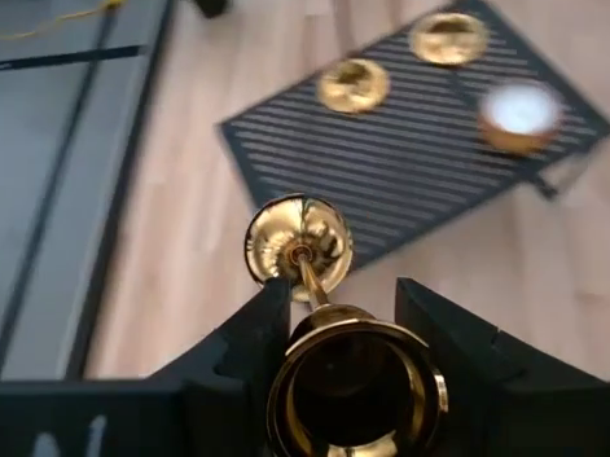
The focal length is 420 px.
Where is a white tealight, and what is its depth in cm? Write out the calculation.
Pixel: (521, 105)
Edge pixels: (486, 108), (558, 108)
Size in pixels = 558 − 486 = 72 px
Actual size ≈ 5.7 cm
Depth = focal length × actual size / size in pixels = 420 × 5.7 / 72 = 33.2 cm
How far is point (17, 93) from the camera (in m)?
2.109
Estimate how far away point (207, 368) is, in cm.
6.2
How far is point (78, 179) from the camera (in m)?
1.786
